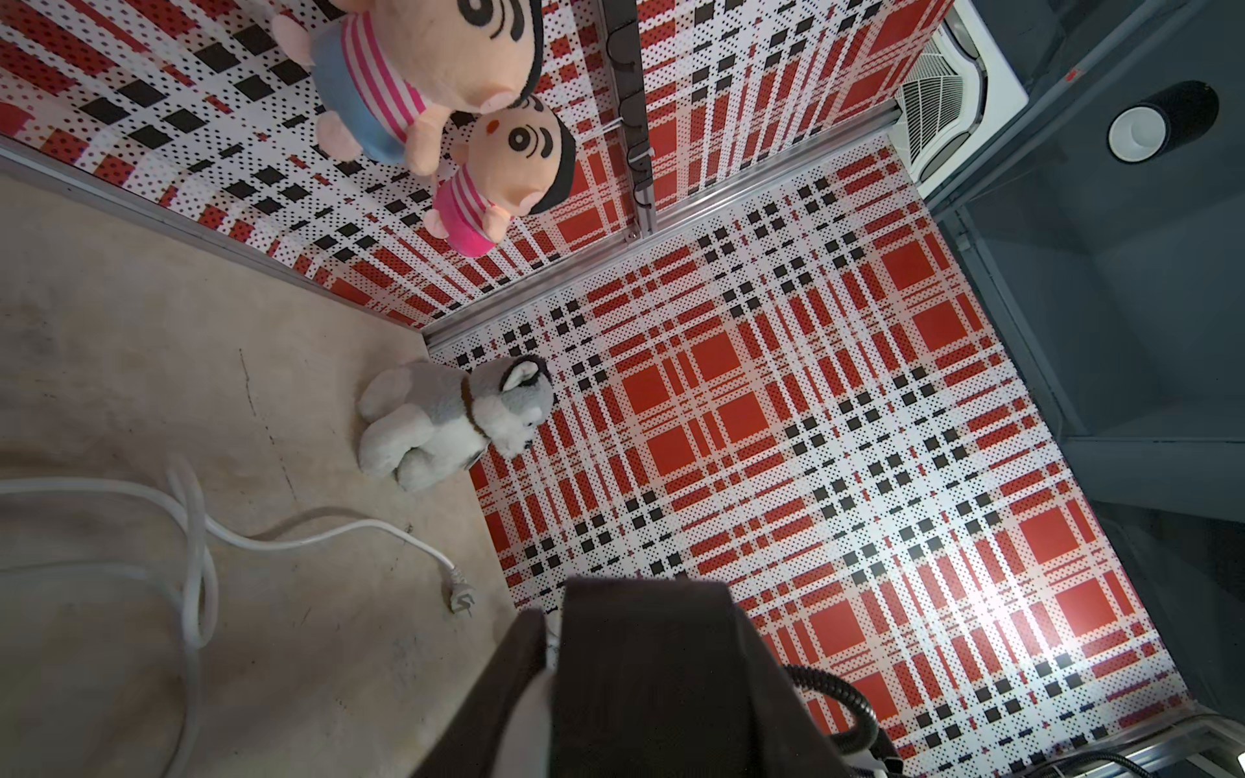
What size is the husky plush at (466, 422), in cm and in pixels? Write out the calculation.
Real size ≈ 21.3 cm
Edge pixels: (366, 429), (546, 418)
Size in the image = √((546 − 366)² + (429 − 418)²) = 180 px
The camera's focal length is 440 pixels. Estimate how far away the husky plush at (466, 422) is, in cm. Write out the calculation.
Depth = focal length × real size ÷ size in the image = 440 × 21.3 ÷ 180 = 52.1 cm
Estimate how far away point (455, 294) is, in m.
0.786
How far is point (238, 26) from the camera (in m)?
0.332
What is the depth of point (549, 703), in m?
0.070
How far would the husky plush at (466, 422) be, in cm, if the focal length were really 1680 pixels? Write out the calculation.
Depth = focal length × real size ÷ size in the image = 1680 × 21.3 ÷ 180 = 198.8 cm
